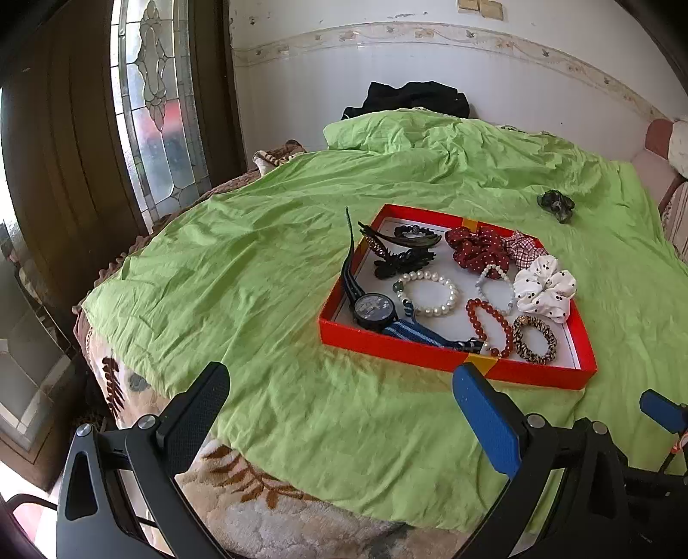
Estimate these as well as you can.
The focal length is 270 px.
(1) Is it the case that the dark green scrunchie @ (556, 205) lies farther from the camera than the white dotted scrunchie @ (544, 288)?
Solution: Yes.
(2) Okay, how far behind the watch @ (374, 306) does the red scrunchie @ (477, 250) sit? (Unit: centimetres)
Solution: 4.5
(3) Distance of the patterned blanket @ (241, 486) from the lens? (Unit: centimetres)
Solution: 14.7
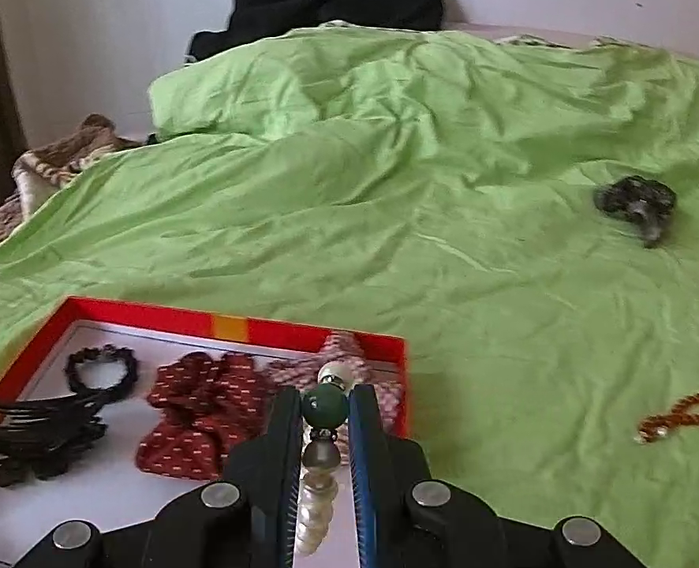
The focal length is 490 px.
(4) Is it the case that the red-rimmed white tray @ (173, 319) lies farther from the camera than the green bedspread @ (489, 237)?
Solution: No.
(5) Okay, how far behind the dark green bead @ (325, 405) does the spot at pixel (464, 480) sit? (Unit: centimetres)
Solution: 15.0
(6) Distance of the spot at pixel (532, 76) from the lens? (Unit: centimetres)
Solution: 56.0
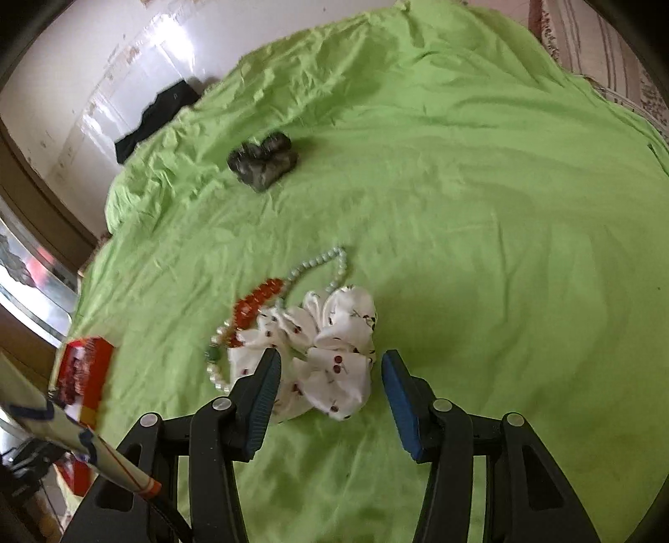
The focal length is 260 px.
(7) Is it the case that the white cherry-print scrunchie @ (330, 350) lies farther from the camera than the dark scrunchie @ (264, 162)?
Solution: No.
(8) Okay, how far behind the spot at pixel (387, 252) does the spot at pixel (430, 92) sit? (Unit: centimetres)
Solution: 5.4
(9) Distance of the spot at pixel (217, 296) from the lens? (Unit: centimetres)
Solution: 23.1
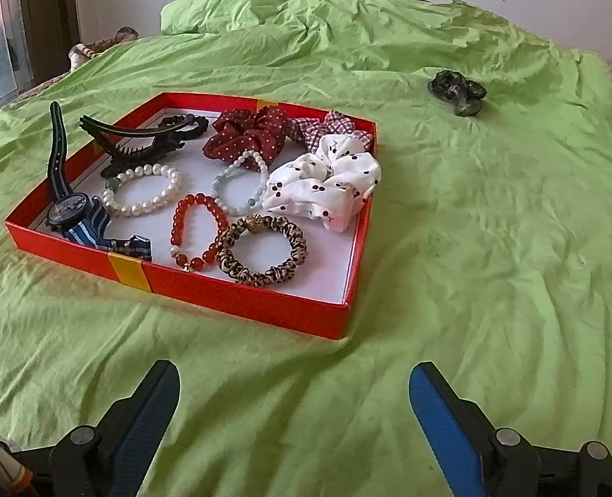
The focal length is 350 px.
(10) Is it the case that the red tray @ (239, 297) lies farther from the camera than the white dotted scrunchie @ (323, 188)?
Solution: No.
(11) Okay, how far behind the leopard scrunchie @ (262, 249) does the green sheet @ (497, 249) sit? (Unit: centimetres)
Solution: 4.1
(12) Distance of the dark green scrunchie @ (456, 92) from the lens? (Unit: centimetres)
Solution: 48.1
